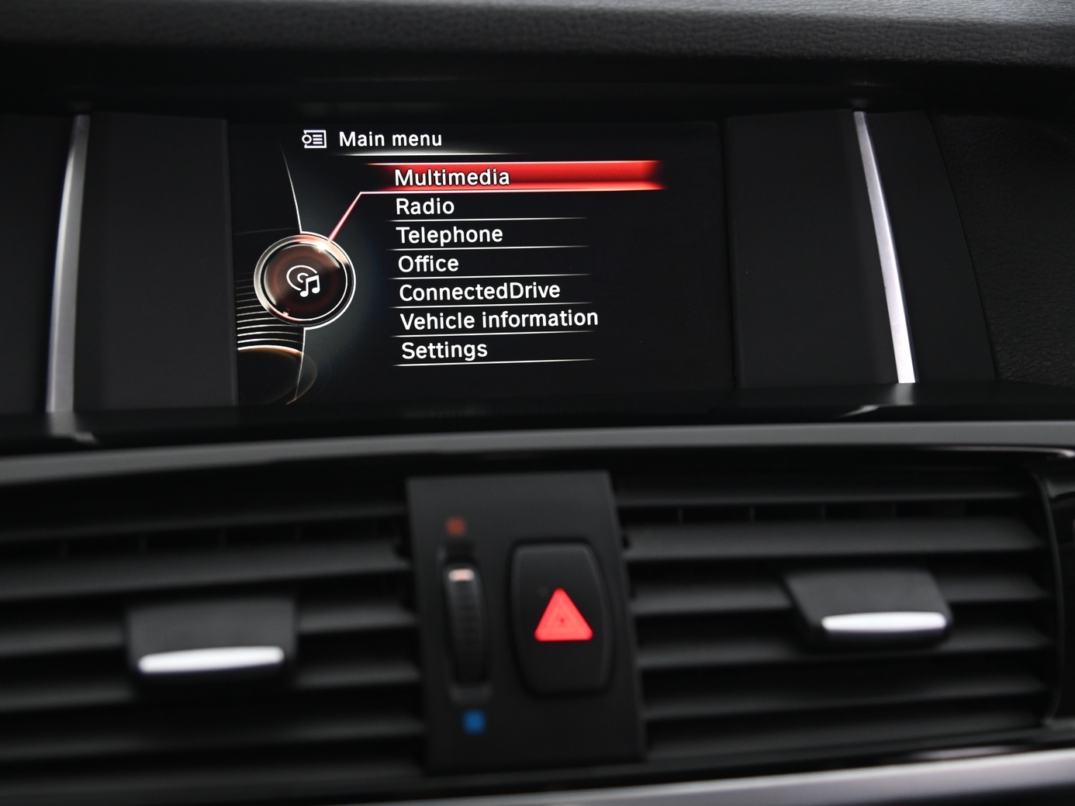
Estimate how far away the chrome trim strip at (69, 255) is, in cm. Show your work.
Edges: (75, 116), (58, 434)
Actual size ≈ 8.7 cm
Size in the image = √((75 − 58)² + (434 − 116)²) = 318 px
Focal length ≈ 1680 px
Depth = focal length × actual size / size in the image = 1680 × 8.7 / 318 = 46.0 cm
